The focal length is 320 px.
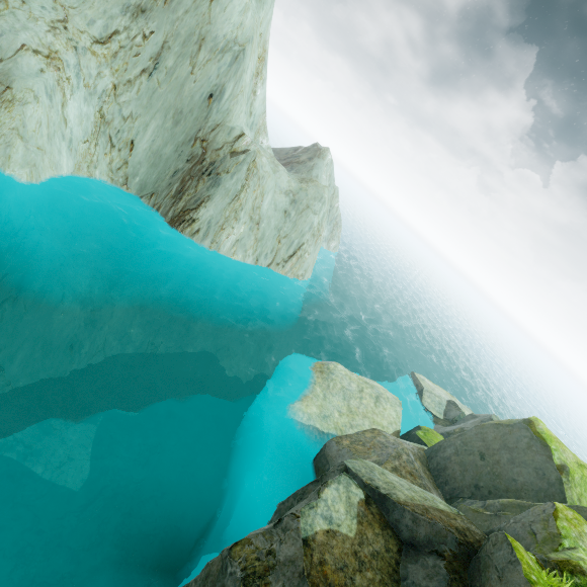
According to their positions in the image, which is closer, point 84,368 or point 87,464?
point 87,464

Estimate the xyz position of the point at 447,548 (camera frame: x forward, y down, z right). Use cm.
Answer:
(678, 522, 317)

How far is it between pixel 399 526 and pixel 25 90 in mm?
19486

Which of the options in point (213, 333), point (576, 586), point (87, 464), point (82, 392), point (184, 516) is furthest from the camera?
point (213, 333)

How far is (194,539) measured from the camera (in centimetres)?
1218

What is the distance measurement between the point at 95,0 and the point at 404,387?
3025 centimetres

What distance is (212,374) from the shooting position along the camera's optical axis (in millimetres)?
22470

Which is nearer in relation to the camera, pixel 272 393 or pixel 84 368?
pixel 272 393

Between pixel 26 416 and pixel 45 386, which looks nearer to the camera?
pixel 26 416

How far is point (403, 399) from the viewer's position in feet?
79.9

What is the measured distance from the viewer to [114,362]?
1909 centimetres

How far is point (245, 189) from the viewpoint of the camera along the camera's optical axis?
1953cm

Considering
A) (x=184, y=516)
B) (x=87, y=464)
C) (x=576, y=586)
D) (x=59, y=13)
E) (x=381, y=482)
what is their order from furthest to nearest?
(x=59, y=13), (x=184, y=516), (x=87, y=464), (x=381, y=482), (x=576, y=586)

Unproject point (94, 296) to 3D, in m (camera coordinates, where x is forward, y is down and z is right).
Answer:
(16.94, 0.12, -10.36)

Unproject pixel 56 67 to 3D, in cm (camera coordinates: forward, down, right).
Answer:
(1384, -982, -1029)

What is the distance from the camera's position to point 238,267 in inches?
860

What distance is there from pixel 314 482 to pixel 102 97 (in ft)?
63.9

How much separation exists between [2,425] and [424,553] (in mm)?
17534

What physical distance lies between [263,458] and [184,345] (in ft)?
37.0

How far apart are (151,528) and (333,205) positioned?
34208mm

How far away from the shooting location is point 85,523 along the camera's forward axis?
10322 millimetres

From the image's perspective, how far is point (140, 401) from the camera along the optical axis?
62.6 feet

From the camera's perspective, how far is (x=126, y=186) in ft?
60.8
